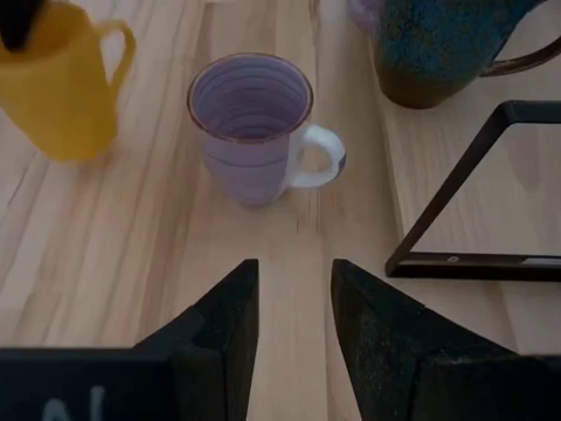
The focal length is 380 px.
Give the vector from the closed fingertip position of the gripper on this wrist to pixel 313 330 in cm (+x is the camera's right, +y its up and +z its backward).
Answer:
(1.8, -6.9, -17.1)

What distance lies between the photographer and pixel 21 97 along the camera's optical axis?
0.245 meters

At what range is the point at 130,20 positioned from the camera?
0.461 m

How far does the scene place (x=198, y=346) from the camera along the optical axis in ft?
0.194

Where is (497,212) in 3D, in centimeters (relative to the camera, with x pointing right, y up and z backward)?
(16.0, -0.1, -28.5)

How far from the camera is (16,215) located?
1.052ft

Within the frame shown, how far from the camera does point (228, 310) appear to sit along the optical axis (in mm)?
72

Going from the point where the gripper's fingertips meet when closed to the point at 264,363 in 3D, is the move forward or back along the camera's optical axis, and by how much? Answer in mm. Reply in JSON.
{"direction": "forward", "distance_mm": 158}

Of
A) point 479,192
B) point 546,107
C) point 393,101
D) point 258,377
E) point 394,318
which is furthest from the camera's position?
point 393,101

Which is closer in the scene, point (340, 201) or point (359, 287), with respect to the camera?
point (359, 287)

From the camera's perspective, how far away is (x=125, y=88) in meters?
0.401

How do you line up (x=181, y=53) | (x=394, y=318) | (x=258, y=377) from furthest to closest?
1. (x=181, y=53)
2. (x=258, y=377)
3. (x=394, y=318)

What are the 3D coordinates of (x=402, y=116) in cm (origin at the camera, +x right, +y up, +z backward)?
(10.5, 8.1, -33.1)

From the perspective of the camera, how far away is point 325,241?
318mm

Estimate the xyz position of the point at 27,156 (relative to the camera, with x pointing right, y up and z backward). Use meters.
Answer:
(-0.244, 0.052, -0.353)

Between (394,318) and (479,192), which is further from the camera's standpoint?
(479,192)

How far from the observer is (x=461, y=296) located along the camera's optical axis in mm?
298

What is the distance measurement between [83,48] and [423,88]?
0.822 feet

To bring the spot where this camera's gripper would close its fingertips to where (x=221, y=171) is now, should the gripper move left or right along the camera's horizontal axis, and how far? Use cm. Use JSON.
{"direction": "left", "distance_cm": 4.9}

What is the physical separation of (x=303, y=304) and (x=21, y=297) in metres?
0.220

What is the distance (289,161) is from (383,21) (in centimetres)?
12.7

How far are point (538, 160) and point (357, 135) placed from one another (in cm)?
15.2

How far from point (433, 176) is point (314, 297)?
0.132 m

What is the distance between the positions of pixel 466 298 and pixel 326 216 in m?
0.127

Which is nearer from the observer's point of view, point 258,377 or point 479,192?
point 258,377

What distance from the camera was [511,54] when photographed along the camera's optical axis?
0.378 meters

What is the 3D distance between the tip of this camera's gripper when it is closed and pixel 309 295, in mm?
190
